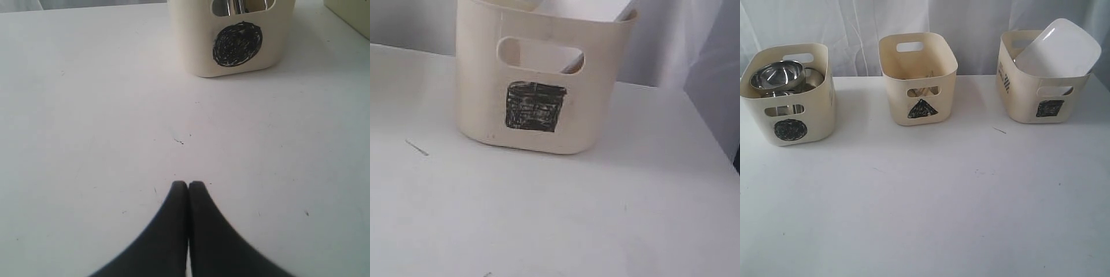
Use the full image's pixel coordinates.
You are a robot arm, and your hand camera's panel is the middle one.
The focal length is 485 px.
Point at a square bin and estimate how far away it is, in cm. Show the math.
Pixel: (539, 90)
Endpoints: (456, 52), (612, 90)
Apparent size = √((612 − 456)² + (90 − 52)²) = 161 px
Actual size ≈ 15.0 cm
Distance from the camera = focal length × actual size / apparent size = 485 × 15.0 / 161 = 45.2 cm
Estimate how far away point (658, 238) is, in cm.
44.0
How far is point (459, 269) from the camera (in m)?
0.368
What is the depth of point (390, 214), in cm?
40.9
